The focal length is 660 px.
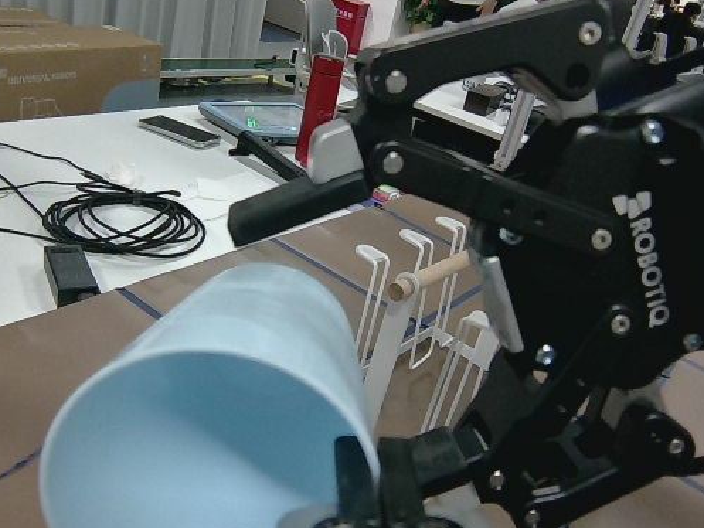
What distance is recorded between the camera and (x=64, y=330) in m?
0.611

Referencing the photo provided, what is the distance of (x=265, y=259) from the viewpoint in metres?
0.822

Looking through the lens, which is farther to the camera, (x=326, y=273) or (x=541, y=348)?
(x=326, y=273)

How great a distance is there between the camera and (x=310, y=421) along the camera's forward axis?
20.0cm

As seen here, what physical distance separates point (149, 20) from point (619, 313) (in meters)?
4.317

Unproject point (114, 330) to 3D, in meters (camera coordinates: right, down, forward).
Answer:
(-0.229, 0.064, 0.629)

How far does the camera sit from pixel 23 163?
1.083 m

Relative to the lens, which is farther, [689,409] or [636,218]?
[689,409]

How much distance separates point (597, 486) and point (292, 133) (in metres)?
1.305

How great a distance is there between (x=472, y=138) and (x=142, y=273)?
1.448 meters

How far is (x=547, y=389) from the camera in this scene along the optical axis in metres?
0.185

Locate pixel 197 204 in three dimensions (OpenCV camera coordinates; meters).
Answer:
(-0.258, -0.100, 1.088)

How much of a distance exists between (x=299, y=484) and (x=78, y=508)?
61mm

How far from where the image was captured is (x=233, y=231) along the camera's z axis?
162 millimetres

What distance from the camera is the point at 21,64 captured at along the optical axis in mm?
2594

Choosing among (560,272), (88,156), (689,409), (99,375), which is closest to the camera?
(99,375)

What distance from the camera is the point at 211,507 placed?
193 mm

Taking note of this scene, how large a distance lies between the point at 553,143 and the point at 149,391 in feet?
0.445

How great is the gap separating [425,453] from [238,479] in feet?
0.187

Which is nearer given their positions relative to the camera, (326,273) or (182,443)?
(182,443)

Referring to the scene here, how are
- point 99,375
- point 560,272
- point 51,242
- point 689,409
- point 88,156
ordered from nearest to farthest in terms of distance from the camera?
point 99,375 → point 560,272 → point 689,409 → point 51,242 → point 88,156

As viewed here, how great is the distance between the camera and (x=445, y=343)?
729 mm

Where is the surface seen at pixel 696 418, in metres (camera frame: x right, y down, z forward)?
(0.373, 0.167, 0.731)
